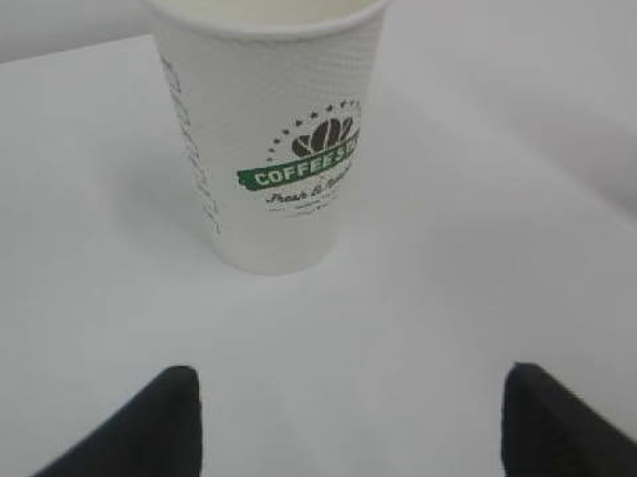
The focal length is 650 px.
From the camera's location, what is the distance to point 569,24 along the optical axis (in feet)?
1.551

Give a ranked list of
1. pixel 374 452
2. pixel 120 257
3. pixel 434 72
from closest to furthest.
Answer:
pixel 374 452, pixel 120 257, pixel 434 72

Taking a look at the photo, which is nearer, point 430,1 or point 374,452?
point 374,452

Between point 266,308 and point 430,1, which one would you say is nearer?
point 266,308

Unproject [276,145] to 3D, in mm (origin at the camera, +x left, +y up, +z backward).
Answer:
(14, 32, -226)

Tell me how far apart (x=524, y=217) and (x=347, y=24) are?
159mm

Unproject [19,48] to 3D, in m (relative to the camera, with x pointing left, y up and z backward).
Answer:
(0.188, 0.120, -0.421)

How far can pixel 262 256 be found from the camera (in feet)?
0.898

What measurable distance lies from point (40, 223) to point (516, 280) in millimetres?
216

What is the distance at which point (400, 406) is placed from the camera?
0.773 ft

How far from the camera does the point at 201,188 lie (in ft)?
0.862

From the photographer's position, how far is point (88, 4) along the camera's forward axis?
1.395 ft

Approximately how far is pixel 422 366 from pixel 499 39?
0.290m

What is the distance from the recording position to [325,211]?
0.267 metres

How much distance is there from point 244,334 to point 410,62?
0.796 ft

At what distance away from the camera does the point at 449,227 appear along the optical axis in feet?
1.011

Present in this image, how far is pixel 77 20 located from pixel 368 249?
0.265m

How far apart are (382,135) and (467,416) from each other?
7.09 inches

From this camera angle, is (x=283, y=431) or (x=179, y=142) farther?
(x=179, y=142)

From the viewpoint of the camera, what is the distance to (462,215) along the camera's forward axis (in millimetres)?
315

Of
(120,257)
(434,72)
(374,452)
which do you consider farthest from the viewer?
(434,72)

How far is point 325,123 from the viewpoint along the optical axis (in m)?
0.226

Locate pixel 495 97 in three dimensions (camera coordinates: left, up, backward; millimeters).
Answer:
(-108, 86, -396)
